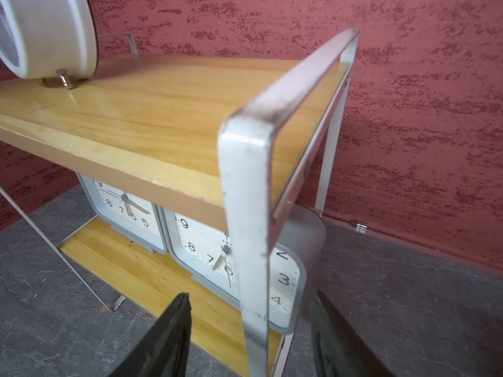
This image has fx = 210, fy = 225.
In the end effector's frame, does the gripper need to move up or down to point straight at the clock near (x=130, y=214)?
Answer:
Move the gripper down.
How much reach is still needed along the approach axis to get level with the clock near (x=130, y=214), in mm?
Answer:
157 mm in the pointing direction.
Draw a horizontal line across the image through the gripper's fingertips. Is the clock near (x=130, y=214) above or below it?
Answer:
The clock near (x=130, y=214) appears above the gripper's fingertips in the image.
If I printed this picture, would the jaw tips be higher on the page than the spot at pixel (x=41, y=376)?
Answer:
Yes.
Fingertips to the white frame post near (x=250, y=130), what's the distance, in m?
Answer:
Close to 0.081 m.
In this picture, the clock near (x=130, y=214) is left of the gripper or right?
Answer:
That's left.
